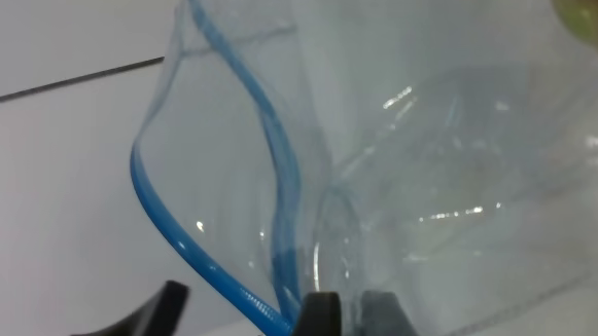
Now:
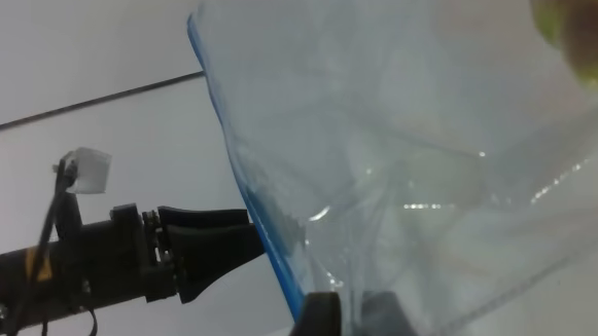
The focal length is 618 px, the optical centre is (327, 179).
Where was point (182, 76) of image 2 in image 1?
[158, 58]
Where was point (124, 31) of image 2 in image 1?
[98, 10]
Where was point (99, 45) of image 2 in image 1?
[72, 24]
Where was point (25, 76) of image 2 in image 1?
out of view
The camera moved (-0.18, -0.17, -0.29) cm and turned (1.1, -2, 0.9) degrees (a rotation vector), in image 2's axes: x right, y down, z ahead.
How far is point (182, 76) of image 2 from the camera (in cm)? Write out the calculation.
Match in image 1: (158, 58)
Lens distortion: small
Corrected for the turn = (158, 58) rotated by (-1.1, 2, -0.9) degrees = (180, 74)
Shift in x = 180 - 182 = -2 px, too small to triangulate
Depth ≈ 69.3 cm
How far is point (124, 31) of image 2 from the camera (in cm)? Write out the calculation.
Match in image 1: (98, 10)
Lens distortion: small
Corrected for the turn = (98, 10) rotated by (-1.1, 2, -0.9) degrees = (121, 28)
Shift in x = 121 - 124 = -3 px, too small to triangulate
Depth ≈ 65.1 cm
